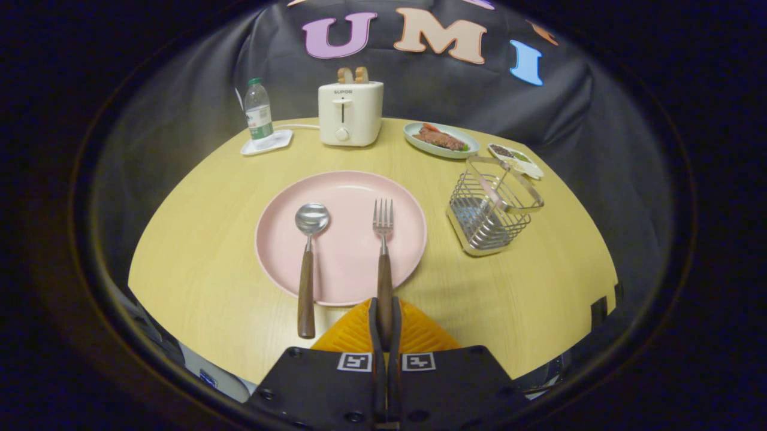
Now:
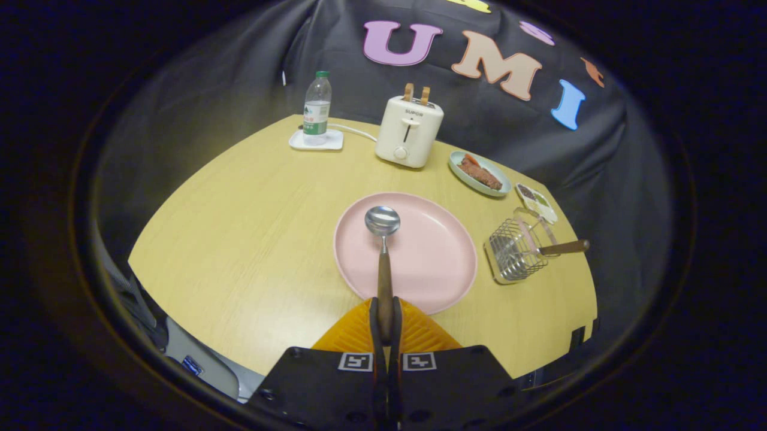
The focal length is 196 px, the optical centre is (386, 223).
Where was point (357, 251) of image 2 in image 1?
[288, 238]
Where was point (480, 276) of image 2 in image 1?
[446, 250]
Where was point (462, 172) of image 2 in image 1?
[418, 141]
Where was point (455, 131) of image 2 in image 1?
[418, 108]
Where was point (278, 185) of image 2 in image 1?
[229, 191]
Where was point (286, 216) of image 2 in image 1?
[232, 217]
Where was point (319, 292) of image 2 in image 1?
[254, 284]
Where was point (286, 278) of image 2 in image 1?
[228, 274]
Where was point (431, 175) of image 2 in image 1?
[383, 150]
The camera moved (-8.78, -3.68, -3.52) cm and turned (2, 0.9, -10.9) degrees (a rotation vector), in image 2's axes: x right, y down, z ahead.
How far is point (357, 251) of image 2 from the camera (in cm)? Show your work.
Same point in image 1: (288, 238)
Lens distortion: too large to triangulate
Depth ≈ 25.4 cm
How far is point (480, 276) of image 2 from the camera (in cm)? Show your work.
Same point in image 1: (446, 250)
Lens distortion: too large to triangulate
Depth ≈ 27.6 cm
